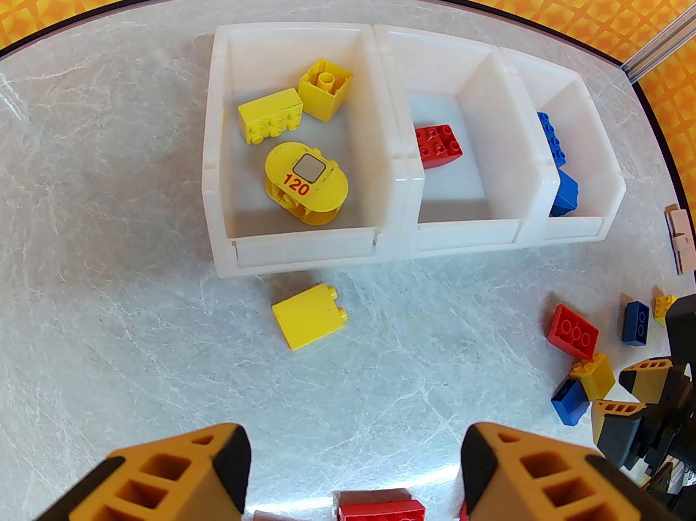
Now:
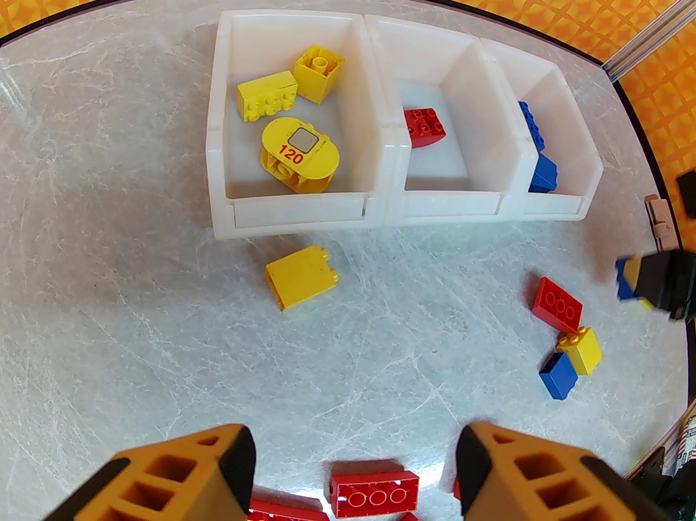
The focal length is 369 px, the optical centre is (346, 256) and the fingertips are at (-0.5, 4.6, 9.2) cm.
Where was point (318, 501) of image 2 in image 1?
out of view
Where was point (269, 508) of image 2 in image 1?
out of view
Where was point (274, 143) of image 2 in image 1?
[278, 172]
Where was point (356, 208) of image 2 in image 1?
[366, 244]
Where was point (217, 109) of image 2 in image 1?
[212, 142]
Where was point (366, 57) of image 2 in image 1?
[375, 75]
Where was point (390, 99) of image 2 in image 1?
[401, 124]
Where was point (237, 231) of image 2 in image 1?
[240, 270]
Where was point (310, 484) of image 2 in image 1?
[318, 513]
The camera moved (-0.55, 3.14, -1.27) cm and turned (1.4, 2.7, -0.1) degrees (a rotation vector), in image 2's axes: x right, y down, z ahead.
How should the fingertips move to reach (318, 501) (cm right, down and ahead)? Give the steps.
In image 1: out of view, so can't triangulate
Depth by eye ≈ 23.2 cm
Right of the camera ≈ -2.2 cm
Down from the camera ≈ 18.9 cm
From the fingertips = (right, down, depth) − fingertips = (-2.2, 18.9, 23.2) − (-0.5, 4.6, 9.2) = (-1.7, 14.3, 14.0) cm
Would closing now pinch that exact spot? no
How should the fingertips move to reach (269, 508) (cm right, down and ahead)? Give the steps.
In image 1: out of view, so can't triangulate
Depth by eye ≈ 20.7 cm
Right of the camera ≈ -5.5 cm
Down from the camera ≈ 17.9 cm
From the fingertips = (right, down, depth) − fingertips = (-5.5, 17.9, 20.7) − (-0.5, 4.6, 9.2) = (-5.0, 13.3, 11.5) cm
Would closing now pinch that exact spot? no
